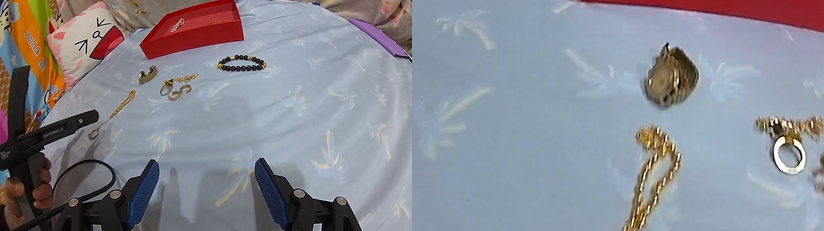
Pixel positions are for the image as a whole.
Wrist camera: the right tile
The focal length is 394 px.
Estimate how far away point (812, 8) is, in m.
0.284
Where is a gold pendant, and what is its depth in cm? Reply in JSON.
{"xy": [789, 141], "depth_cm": 20.3}
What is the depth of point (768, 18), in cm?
29.5
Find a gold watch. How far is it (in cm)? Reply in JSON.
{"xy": [671, 81], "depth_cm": 20.3}
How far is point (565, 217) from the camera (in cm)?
16.4
